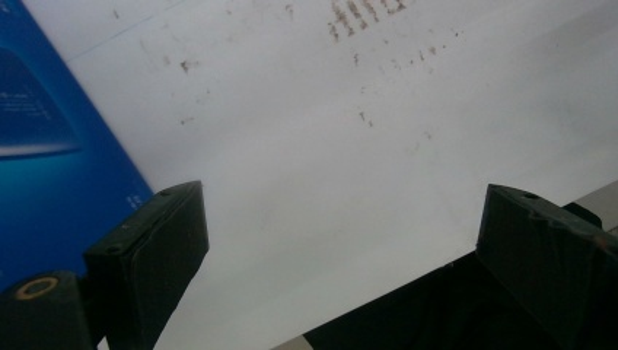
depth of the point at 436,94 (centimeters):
26
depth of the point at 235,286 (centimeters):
28
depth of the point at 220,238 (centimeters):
27
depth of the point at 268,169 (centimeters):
26
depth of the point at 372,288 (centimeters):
30
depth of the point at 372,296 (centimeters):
30
